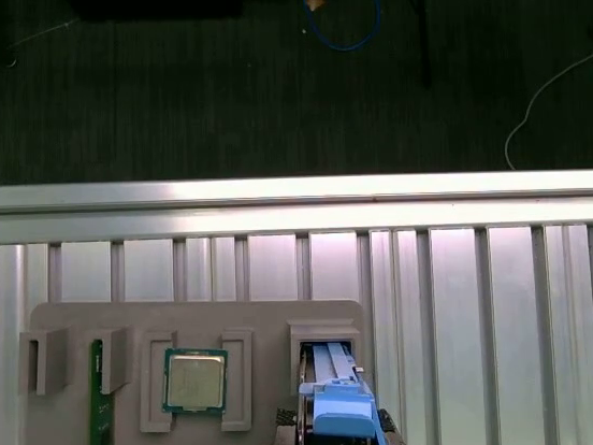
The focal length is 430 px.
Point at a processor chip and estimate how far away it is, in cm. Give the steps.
Position in the image: (194, 382)
Opposite edges: (194, 411), (196, 349)
Size in pixels = √((196 - 194)² + (411 - 349)²) = 62 px
Real size ≈ 3.6 cm
Depth = focal length · real size / size in pixels = 430 · 3.6 / 62 = 25.0 cm
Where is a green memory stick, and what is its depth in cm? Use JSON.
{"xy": [100, 433], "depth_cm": 24.2}
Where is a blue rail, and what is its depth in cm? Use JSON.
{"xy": [344, 415], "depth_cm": 12.5}
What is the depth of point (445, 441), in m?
0.27
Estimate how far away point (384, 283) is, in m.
0.28
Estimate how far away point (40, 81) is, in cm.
107.9
